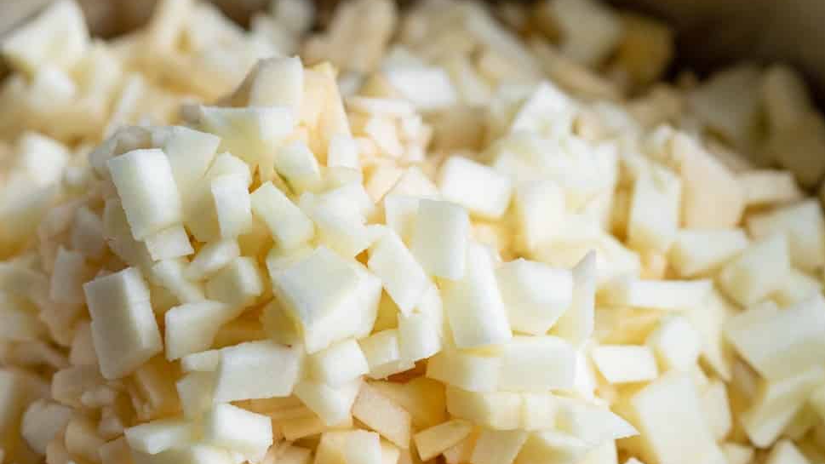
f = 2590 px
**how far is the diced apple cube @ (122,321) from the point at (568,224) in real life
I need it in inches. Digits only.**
3.7

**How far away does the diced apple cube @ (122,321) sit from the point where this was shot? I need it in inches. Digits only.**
18.3

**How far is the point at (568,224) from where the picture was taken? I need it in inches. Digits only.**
19.9

